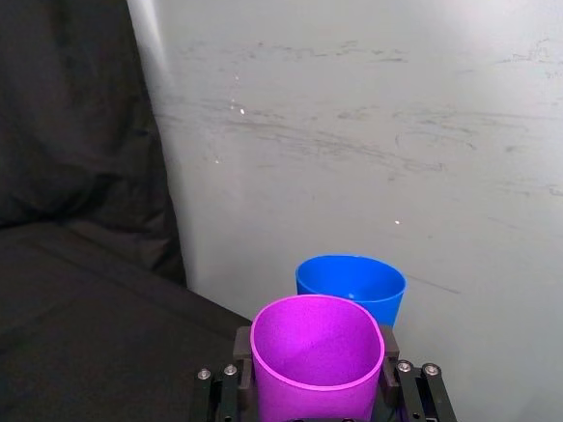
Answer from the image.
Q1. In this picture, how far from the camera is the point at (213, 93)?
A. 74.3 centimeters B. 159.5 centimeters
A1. A.

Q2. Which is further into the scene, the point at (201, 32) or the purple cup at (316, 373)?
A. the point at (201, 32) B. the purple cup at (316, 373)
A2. A.

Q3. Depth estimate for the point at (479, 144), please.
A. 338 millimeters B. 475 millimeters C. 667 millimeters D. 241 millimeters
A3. B.

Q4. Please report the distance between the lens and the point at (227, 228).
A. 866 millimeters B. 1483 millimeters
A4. A.

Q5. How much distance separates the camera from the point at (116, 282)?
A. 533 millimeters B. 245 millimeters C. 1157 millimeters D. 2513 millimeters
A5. A.

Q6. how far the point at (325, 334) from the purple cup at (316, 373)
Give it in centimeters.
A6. 2.0 centimeters

